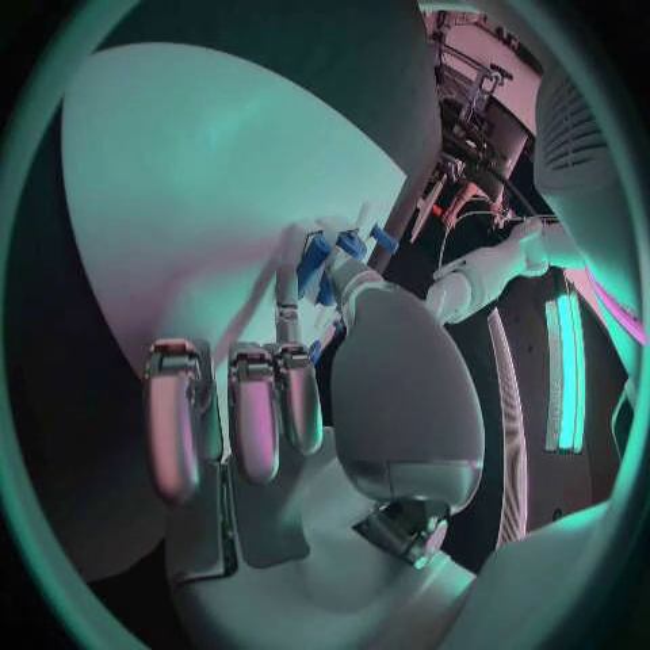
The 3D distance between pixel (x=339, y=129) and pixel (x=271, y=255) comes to 84 mm.
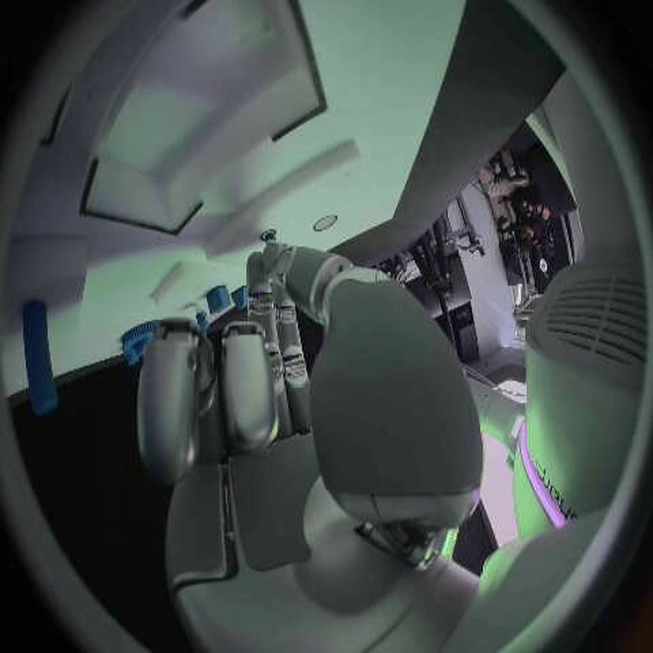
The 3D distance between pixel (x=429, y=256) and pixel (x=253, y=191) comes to 623 mm.
